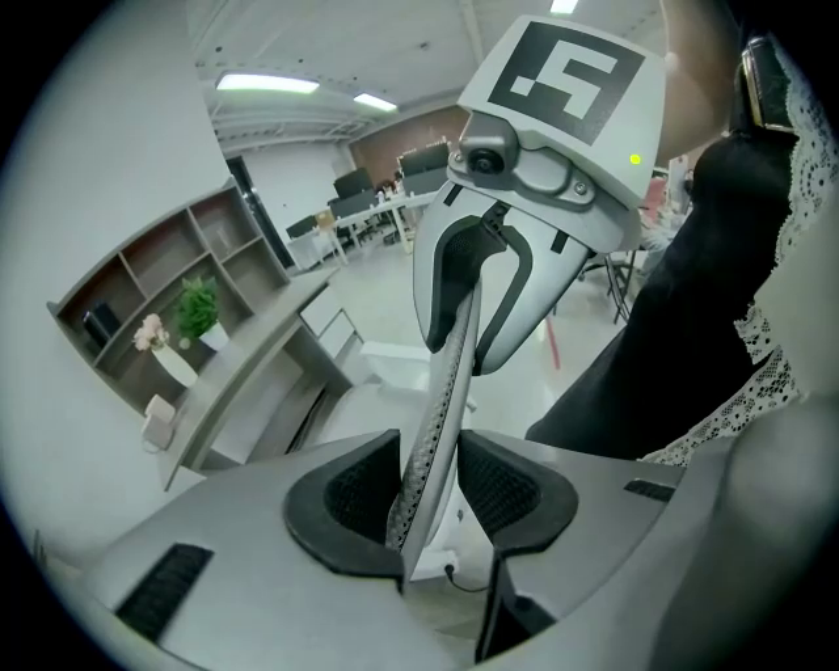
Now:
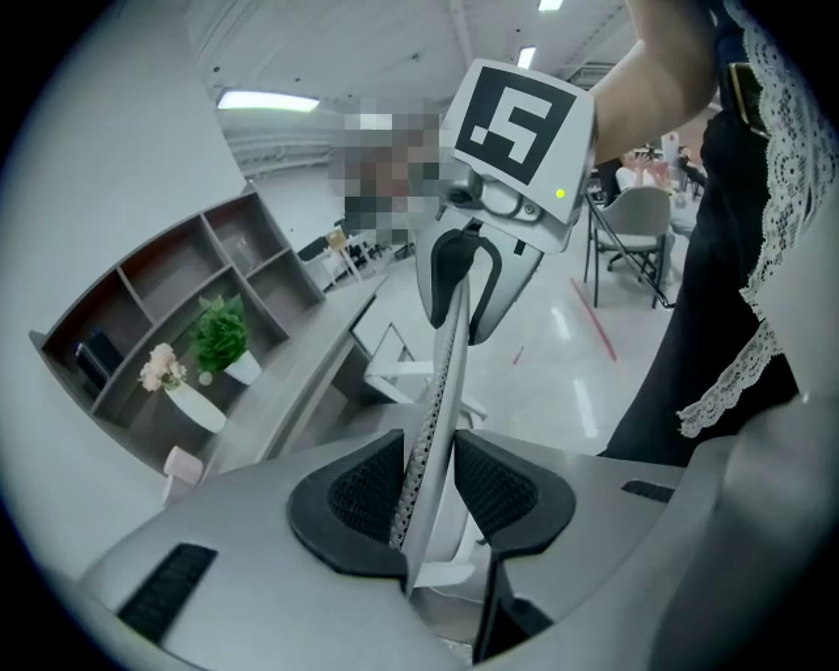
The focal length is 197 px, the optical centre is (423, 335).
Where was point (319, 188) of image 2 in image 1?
[318, 164]
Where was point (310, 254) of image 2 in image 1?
[298, 231]
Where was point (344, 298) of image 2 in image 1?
[302, 283]
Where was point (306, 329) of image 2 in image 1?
[268, 308]
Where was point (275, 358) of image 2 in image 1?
[241, 330]
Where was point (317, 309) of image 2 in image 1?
[282, 291]
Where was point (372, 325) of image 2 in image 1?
[321, 311]
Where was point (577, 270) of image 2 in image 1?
hidden
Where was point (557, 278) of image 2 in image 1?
hidden
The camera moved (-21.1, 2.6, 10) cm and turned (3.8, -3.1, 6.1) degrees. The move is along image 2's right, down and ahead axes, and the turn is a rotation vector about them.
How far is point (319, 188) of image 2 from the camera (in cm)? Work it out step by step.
Same point in image 1: (318, 164)
Lens distortion: too large to triangulate
Estimated depth ≈ 371.4 cm
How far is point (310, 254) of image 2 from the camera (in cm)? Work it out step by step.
Same point in image 1: (298, 231)
Lens distortion: too large to triangulate
Estimated depth ≈ 311.5 cm
